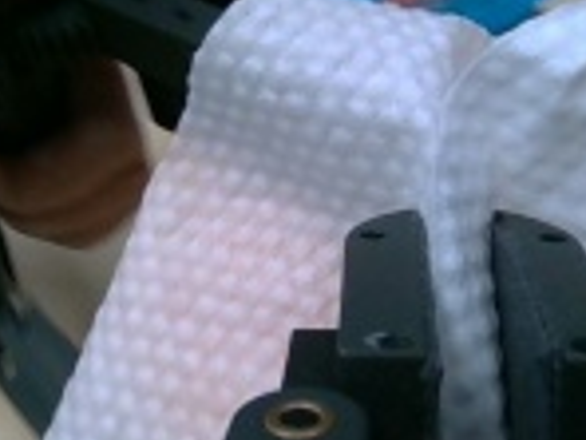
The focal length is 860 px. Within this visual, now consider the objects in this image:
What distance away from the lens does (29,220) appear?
0.23 metres

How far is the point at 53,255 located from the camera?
1.079 feet

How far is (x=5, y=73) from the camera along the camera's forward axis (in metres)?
0.18

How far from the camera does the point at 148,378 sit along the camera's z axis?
117 mm

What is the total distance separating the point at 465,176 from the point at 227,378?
4.2 cm

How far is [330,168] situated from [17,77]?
0.322 feet

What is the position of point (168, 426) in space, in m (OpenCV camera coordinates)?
(-0.016, 0.027, 0.115)

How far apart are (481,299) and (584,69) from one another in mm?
29

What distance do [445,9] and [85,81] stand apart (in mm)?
169

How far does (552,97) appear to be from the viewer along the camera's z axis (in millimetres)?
99

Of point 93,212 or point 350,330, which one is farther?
point 93,212

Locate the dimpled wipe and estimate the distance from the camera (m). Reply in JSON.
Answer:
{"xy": [302, 160], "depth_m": 0.114}

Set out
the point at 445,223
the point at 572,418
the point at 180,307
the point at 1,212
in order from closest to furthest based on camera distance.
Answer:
the point at 572,418 → the point at 445,223 → the point at 180,307 → the point at 1,212

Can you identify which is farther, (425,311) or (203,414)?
(203,414)

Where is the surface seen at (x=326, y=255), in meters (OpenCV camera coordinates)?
(0.005, 0.005, 0.116)

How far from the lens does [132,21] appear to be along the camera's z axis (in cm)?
17.2

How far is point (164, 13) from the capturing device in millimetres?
173

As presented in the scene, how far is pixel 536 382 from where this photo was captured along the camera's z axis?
75mm
